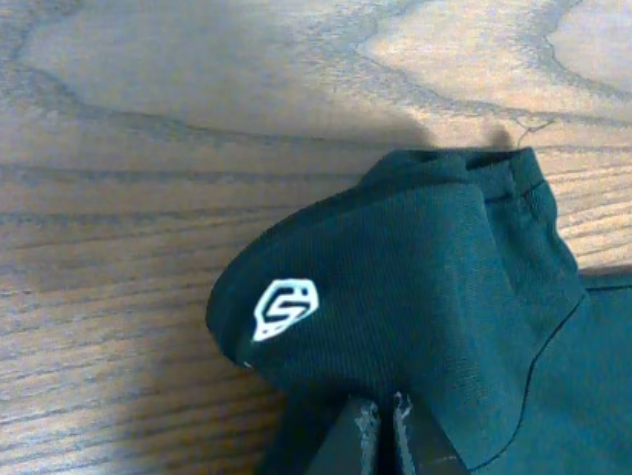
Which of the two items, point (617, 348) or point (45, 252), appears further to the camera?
point (617, 348)

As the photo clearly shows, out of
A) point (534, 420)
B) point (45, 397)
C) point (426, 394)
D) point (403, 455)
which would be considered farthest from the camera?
point (534, 420)

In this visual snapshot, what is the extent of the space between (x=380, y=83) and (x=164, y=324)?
119mm

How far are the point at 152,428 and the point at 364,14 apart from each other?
0.554ft

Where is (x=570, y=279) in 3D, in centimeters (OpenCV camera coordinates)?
(10.0, 1.7, 18.4)

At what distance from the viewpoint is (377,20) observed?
0.654 ft

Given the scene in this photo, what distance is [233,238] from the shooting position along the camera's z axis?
6.98 inches

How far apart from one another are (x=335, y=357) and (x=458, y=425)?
34 mm

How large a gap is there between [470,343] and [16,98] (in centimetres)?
15.8

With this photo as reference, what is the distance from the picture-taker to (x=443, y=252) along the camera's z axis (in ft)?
0.393

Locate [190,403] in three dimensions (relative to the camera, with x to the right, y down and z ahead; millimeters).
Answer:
(-40, 54, 167)

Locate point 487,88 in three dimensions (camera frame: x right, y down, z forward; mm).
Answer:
(73, -64, 205)

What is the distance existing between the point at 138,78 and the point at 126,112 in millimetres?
13

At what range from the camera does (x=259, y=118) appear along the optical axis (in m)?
0.185

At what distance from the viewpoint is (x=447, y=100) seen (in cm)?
20.1

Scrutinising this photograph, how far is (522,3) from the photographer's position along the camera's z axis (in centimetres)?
21.4

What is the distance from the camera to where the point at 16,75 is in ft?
0.564

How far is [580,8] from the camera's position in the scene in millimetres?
221

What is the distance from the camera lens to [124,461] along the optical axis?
0.162 metres

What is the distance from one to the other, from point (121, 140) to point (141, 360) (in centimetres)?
7.2

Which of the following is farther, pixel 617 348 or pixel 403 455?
pixel 617 348

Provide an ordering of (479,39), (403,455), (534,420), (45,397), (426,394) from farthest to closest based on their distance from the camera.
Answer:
(479,39) → (534,420) → (45,397) → (426,394) → (403,455)

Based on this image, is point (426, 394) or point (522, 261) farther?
point (522, 261)
